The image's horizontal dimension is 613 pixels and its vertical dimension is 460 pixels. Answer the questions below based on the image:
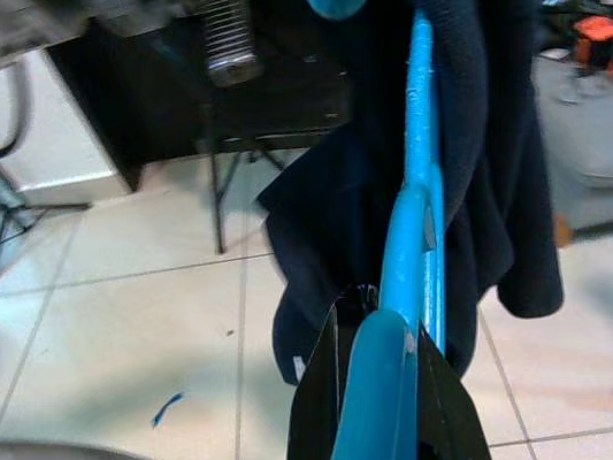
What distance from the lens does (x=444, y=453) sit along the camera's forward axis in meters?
0.064

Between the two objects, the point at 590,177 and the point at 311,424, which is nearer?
the point at 311,424

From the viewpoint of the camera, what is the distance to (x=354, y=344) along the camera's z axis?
7.6 cm

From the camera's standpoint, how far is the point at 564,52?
3.251 feet

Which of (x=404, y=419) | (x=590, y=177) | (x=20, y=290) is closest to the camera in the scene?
(x=404, y=419)

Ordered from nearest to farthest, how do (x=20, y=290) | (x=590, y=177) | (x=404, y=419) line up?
(x=404, y=419) → (x=590, y=177) → (x=20, y=290)

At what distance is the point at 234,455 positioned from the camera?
0.914 m

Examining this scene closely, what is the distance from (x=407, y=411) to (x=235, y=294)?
1109 millimetres

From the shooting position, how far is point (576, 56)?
95.8cm

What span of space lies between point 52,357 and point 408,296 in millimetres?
1242

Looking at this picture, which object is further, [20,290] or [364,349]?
[20,290]

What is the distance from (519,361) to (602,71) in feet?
2.016

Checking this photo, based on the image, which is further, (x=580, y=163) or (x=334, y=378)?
(x=580, y=163)

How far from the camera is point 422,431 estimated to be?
65 millimetres

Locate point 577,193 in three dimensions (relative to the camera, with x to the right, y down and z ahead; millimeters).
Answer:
(533, -71, 896)

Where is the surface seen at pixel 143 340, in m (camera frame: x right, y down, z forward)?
(-0.386, 0.262, 1.108)

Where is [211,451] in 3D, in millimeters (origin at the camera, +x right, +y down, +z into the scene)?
(-189, 437, 926)

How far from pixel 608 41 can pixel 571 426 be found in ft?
2.436

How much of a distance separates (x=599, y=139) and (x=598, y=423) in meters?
0.521

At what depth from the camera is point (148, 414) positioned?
0.989 metres

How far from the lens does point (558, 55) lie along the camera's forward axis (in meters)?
0.994

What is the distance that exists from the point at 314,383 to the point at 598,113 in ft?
3.300

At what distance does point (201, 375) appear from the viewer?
3.369ft
